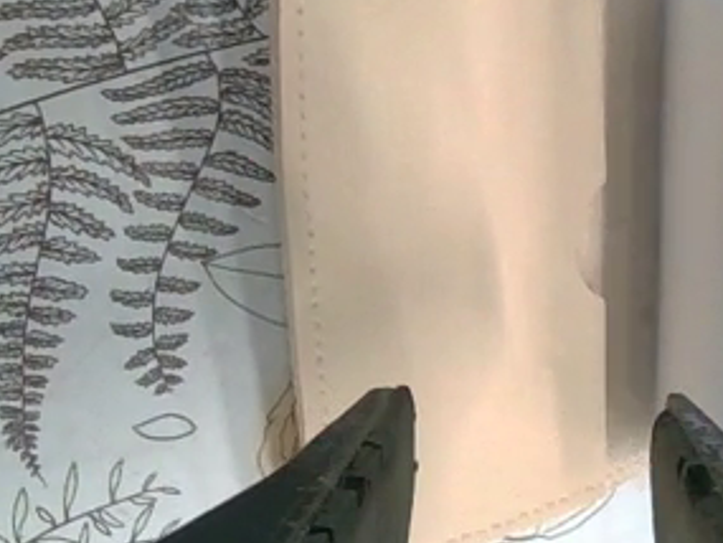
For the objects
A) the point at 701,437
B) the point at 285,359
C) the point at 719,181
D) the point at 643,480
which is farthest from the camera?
the point at 643,480

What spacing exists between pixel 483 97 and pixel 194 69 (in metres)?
0.045

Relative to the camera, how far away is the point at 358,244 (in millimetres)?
176

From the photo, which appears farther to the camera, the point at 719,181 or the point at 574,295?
the point at 574,295

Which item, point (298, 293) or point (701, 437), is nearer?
point (701, 437)

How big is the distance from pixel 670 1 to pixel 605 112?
2.2cm

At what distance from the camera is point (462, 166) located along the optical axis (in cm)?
17.7

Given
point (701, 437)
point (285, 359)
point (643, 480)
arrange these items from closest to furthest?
1. point (701, 437)
2. point (285, 359)
3. point (643, 480)

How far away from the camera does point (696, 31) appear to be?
162 millimetres

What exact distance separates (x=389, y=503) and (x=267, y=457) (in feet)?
0.227

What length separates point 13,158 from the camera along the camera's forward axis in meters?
0.164

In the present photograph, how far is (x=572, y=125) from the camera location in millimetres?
182

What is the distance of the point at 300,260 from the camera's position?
0.567 ft

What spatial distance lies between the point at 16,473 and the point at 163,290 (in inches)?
1.40

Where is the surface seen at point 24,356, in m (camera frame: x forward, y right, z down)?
(0.172, -0.049, 0.013)

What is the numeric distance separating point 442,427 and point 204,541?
101 mm

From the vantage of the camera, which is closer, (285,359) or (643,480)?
(285,359)

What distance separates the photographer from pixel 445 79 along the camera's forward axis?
17.2 centimetres

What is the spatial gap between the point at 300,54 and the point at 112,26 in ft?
0.086

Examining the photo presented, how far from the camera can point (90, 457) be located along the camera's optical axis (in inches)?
7.08

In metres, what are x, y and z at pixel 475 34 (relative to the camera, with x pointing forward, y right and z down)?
(0.172, 0.018, -0.038)

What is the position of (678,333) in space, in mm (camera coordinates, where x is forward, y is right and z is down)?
(178, 53, 10)

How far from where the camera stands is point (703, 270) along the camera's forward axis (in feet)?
0.552
